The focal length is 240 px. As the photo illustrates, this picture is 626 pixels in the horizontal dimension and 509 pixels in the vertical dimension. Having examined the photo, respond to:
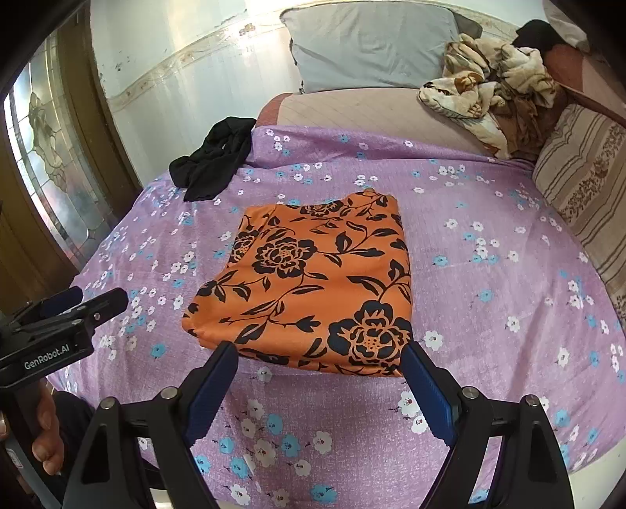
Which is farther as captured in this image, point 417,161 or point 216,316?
point 417,161

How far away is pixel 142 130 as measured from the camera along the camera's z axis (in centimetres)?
84.8

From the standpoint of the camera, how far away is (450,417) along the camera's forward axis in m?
0.060

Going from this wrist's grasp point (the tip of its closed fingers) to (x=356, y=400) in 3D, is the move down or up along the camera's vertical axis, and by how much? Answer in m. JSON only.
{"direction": "down", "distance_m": 0.080}

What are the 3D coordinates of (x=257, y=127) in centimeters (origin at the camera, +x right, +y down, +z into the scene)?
(-18.2, -45.3, 61.9)

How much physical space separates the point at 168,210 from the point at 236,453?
0.643 meters

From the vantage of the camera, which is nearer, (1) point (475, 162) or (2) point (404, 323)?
(2) point (404, 323)

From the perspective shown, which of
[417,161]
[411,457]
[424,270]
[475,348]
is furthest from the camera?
[417,161]

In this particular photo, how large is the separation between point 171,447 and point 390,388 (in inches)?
7.98

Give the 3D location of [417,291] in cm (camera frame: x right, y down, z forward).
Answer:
(12.6, 2.0, 28.5)

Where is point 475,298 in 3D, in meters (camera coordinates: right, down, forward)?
(0.202, 0.029, 0.258)

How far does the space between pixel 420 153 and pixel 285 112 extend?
399 mm

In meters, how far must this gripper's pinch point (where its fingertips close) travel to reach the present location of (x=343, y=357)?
0.081

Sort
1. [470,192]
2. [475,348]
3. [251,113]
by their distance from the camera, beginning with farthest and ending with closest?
[251,113] → [470,192] → [475,348]

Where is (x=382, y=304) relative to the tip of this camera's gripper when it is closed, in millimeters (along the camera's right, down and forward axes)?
(60, -9, 90)

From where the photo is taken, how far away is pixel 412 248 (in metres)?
0.341

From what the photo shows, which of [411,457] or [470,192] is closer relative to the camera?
[411,457]

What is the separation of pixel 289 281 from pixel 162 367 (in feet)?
0.674

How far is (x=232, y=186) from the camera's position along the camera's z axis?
58.8 cm

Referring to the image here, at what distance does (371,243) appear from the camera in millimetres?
288

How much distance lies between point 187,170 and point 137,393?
61.6 cm

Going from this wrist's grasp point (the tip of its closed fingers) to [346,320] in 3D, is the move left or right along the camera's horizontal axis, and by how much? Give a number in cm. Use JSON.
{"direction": "right", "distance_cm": 2.6}

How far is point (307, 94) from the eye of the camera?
1.957 feet

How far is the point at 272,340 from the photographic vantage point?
8.37 inches

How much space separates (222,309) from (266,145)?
561mm

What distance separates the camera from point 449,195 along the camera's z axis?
42.2cm

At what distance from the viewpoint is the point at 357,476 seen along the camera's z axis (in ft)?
0.498
